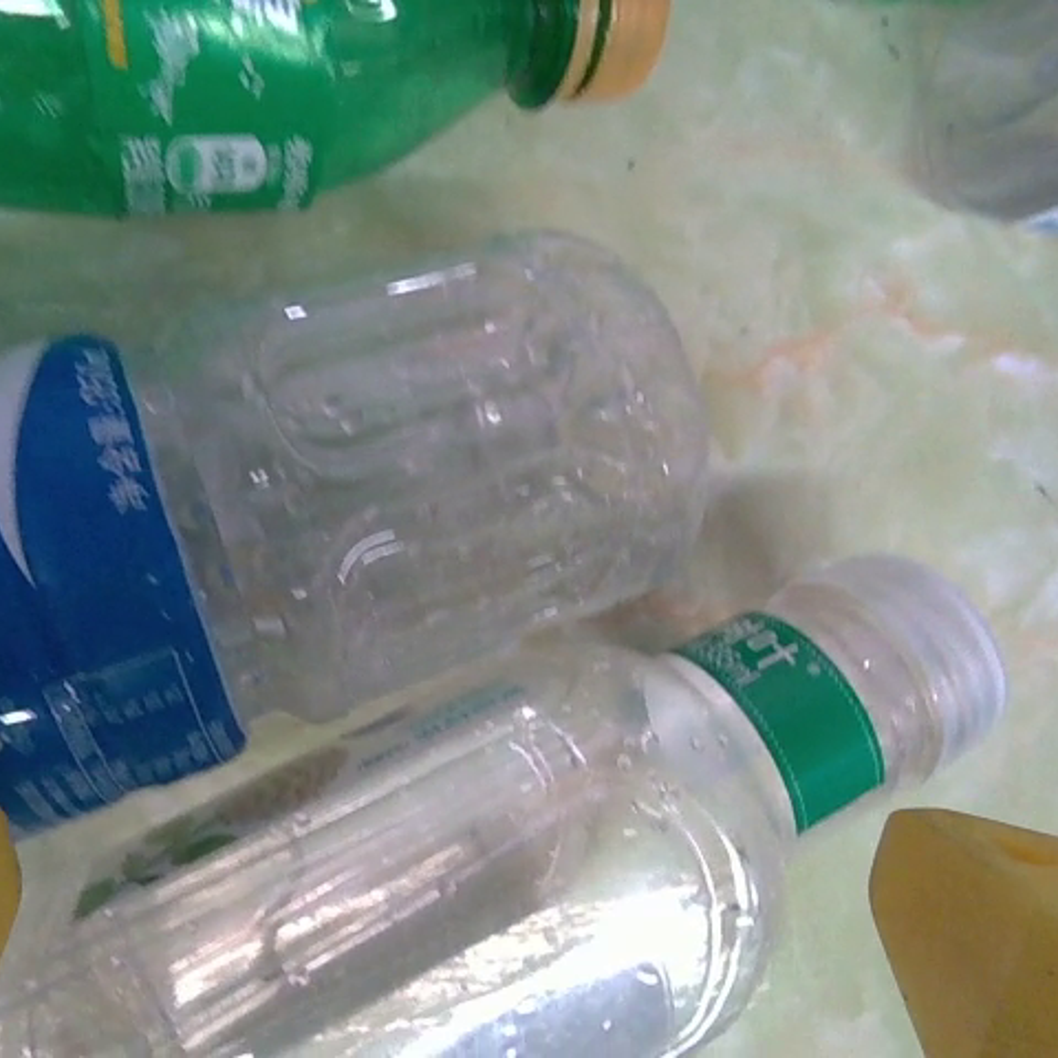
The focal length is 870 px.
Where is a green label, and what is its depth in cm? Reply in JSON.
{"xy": [812, 721], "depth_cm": 13.5}
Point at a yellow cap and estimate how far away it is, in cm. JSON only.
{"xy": [620, 34], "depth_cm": 14.4}
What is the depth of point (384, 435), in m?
0.108
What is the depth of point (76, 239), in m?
0.155
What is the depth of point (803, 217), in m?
0.195
